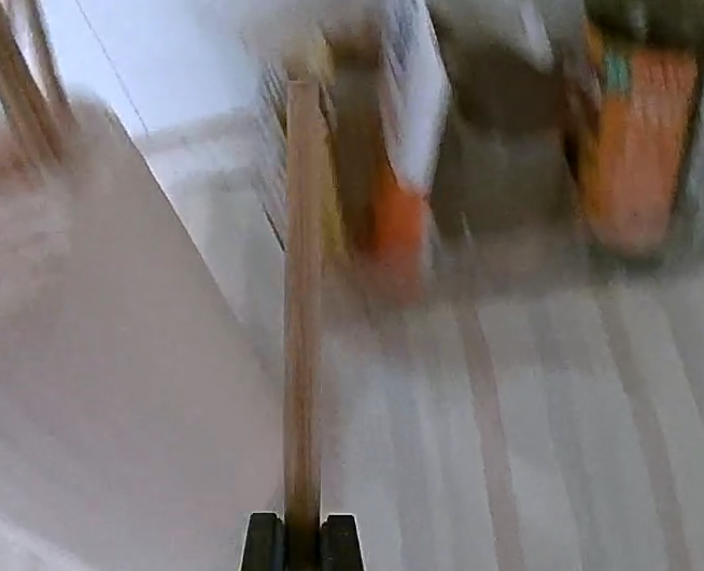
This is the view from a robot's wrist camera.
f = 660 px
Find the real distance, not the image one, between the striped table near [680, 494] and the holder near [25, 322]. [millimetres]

roughly 305mm

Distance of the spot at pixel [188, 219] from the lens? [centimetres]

roughly 48.2cm

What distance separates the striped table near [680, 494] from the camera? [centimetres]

roughly 29.9cm

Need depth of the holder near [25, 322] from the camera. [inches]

roughly 6.7in

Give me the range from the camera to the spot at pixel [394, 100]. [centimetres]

roughly 30.2cm

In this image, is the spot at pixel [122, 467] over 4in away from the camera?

yes

